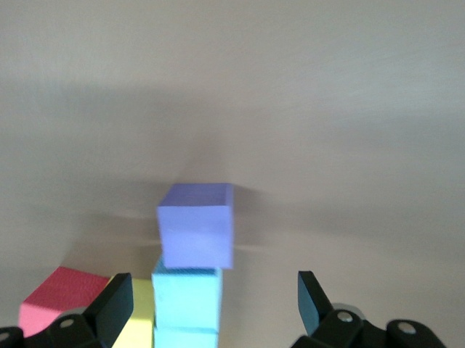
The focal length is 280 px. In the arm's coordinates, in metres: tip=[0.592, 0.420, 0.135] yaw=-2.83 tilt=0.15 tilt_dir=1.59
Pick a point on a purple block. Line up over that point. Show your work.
Purple block: at (197, 225)
Going straight down, the gripper lands at: (223, 226)
Gap right in the picture ≈ -0.022 m
Gap up in the picture ≈ 0.001 m
Picture right, in the arm's axes = (cos(yaw), sin(yaw)) = (cos(-2.83), sin(-2.83)) = (-0.952, -0.307)
Picture up, in the arm's axes = (-sin(yaw), cos(yaw)) = (0.307, -0.952)
Move = gap right · picture right + gap up · picture up = -0.022 · (-0.952, -0.307) + 0.001 · (0.307, -0.952) = (0.021, 0.006) m
New position = tip + move = (0.592, 0.420) + (0.021, 0.006) = (0.613, 0.426) m
Length of the move = √(0.021² + 0.006²) = 0.022 m
Lined up already (within 0.02 m)? 0.022 ≥ 0.02, so no
